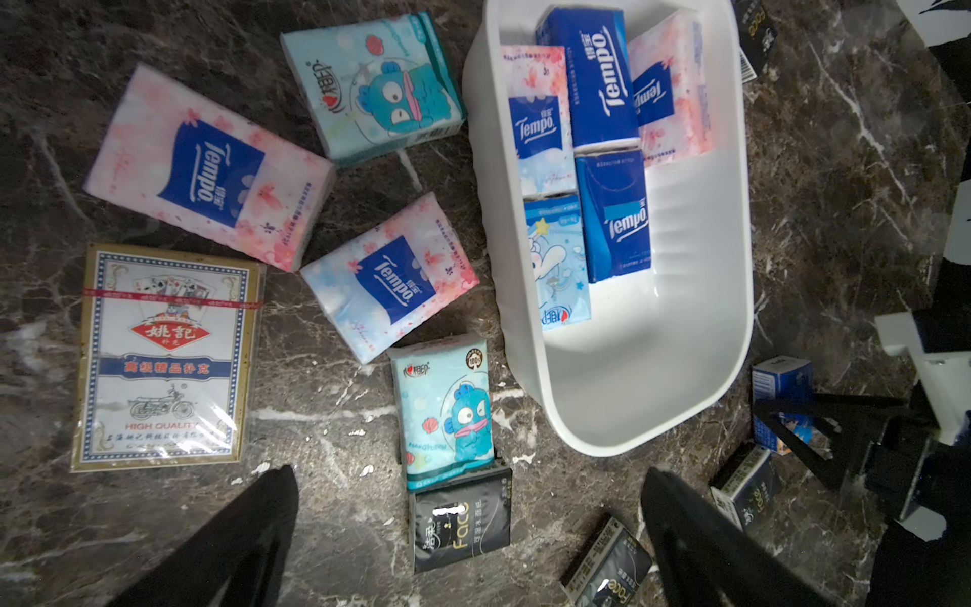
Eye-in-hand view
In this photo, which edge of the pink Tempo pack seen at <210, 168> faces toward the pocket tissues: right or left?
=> Right
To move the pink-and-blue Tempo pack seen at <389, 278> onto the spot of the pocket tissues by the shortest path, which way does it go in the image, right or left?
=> Right
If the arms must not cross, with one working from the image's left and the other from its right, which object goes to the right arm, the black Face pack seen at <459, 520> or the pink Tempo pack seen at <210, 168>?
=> The black Face pack
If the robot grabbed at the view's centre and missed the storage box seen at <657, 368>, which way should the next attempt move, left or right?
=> Right
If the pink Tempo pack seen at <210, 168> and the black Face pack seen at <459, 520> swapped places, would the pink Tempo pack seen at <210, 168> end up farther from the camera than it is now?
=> Yes
